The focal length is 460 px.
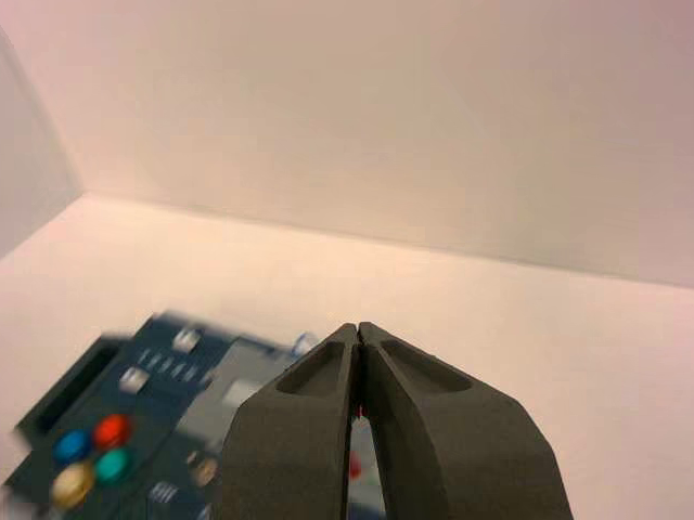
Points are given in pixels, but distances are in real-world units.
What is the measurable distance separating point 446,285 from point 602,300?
0.177 metres

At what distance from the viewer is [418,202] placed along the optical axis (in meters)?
0.606

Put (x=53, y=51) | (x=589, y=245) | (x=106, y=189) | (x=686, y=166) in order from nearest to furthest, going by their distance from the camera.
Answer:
(x=686, y=166) < (x=589, y=245) < (x=53, y=51) < (x=106, y=189)

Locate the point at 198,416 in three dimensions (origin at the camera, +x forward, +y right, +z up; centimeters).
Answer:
(40.6, -13.2, -14.0)

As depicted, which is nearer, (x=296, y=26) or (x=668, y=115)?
(x=668, y=115)

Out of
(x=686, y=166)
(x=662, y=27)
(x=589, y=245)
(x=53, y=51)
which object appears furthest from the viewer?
(x=53, y=51)

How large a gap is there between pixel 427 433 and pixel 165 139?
28.57 inches

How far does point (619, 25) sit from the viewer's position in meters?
0.415

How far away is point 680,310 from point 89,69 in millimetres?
841

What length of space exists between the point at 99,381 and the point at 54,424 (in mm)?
53

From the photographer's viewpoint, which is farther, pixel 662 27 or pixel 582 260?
pixel 582 260

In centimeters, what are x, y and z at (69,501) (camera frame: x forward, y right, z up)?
(35.7, -22.0, -19.2)

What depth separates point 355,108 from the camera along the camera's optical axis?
555 millimetres

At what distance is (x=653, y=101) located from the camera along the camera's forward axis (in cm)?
44.3

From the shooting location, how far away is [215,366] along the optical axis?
0.443 metres

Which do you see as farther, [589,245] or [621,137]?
[589,245]

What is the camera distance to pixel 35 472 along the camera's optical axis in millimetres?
380

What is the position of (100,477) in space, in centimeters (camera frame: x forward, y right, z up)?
(36.5, -20.0, -17.6)

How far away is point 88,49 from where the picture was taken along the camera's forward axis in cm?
64.7

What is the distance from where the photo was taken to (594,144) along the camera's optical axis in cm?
48.5

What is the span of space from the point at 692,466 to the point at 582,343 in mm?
139

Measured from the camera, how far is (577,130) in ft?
1.579

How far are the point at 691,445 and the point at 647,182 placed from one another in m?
0.258
